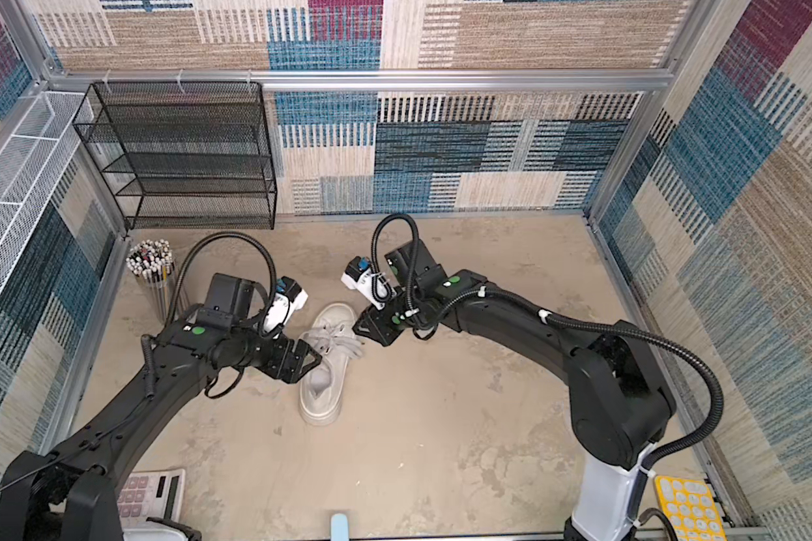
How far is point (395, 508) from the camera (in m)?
0.813
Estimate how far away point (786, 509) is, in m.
0.752
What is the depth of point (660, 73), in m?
0.946
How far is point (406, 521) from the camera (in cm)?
80.1
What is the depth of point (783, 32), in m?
0.726
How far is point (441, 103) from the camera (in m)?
1.038
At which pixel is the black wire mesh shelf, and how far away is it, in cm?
(167, 150), 110.5 cm
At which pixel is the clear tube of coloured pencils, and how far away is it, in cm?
(152, 263), 90.5 cm
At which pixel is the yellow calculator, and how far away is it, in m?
(692, 501), 0.804 m
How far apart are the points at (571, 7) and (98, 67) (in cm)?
87.9
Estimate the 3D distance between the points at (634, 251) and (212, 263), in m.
0.960
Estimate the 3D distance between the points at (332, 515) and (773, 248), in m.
0.791
